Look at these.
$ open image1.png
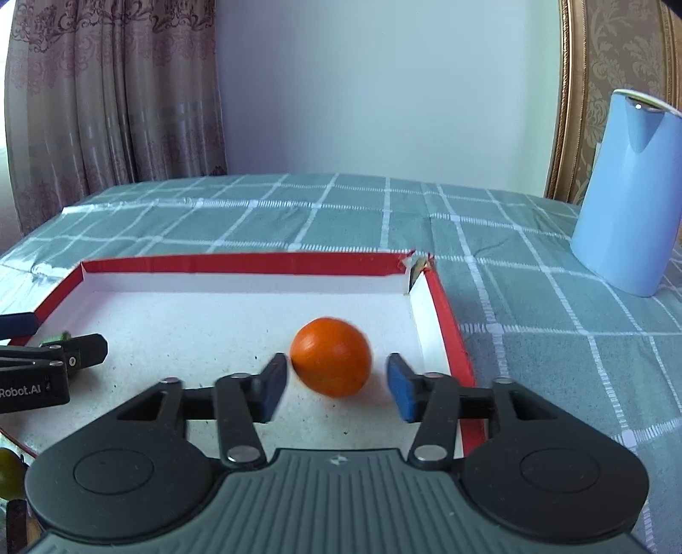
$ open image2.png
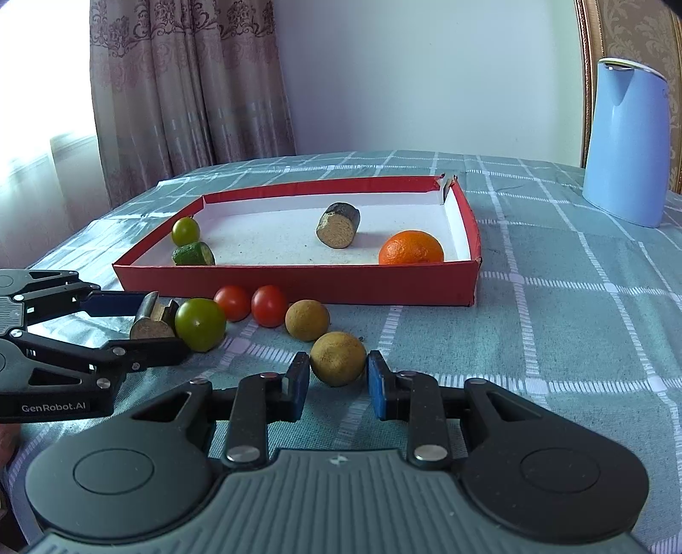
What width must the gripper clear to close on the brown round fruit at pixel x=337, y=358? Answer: ~1.0 in
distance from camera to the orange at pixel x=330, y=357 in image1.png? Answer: ~5.1 in
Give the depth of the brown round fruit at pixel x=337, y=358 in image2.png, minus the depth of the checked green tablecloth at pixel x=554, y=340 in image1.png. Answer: -2.7 in
